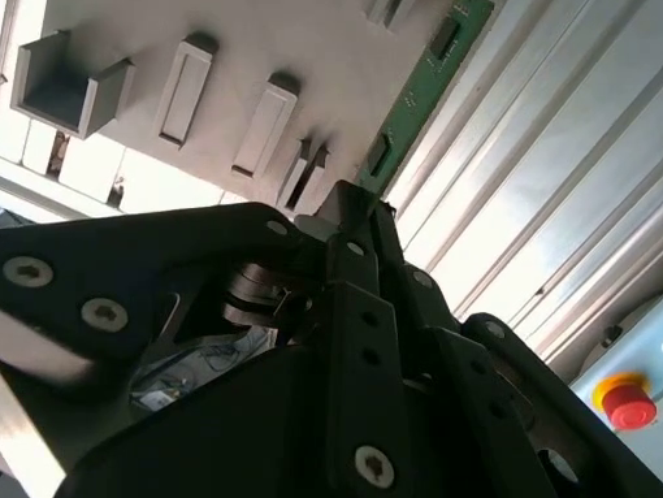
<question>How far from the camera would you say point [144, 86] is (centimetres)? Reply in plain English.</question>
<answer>I'd say 27.7 cm.</answer>
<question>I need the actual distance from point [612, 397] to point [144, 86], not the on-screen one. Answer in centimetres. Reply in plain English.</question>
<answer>It's about 34.2 cm.</answer>
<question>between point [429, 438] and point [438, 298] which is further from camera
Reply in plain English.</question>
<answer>Point [438, 298] lies farther out.</answer>
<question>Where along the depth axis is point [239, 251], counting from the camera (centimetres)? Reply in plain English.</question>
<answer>About 10.5 cm.</answer>
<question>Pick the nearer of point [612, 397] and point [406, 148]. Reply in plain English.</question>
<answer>Point [406, 148] is in front.</answer>
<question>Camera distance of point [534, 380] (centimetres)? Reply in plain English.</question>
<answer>I'd say 11.3 cm.</answer>
